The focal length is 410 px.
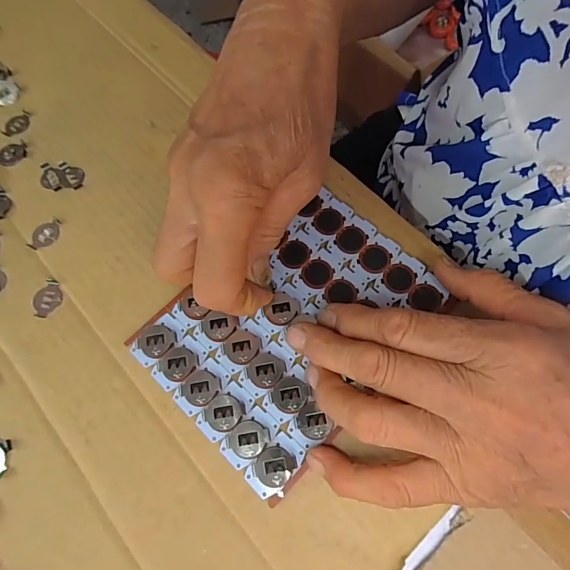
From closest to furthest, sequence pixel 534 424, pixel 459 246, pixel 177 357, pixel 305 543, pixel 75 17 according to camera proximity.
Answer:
pixel 534 424 → pixel 305 543 → pixel 177 357 → pixel 459 246 → pixel 75 17

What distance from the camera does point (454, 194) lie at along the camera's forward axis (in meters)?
0.254

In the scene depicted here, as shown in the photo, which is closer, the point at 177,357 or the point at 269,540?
the point at 269,540

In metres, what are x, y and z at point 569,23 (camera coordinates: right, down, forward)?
(0.125, -0.115, 0.179)

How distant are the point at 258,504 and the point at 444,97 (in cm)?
25.2

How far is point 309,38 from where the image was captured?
0.544ft

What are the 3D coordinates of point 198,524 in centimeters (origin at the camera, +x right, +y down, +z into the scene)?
(-4.1, 11.4, 19.5)

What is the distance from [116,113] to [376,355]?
0.244 meters

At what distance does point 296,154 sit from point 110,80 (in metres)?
0.206

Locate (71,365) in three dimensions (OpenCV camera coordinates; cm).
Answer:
(-11.7, 4.4, 22.5)

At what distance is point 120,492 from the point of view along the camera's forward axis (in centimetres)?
19.9

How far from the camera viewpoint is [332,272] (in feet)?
0.778

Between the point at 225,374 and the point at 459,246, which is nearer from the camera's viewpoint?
the point at 225,374

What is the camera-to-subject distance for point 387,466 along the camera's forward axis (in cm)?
17.8

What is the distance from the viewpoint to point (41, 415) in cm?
21.6

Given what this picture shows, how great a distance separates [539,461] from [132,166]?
27.2 centimetres

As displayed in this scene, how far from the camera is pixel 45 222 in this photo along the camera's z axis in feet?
0.841

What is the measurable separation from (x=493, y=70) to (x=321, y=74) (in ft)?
0.332

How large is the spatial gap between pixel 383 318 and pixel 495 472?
0.074 m

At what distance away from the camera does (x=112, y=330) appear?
22.9 cm

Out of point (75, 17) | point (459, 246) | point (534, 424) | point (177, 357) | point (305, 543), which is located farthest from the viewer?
point (75, 17)

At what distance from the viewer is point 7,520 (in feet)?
0.648

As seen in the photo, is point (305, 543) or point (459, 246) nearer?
point (305, 543)
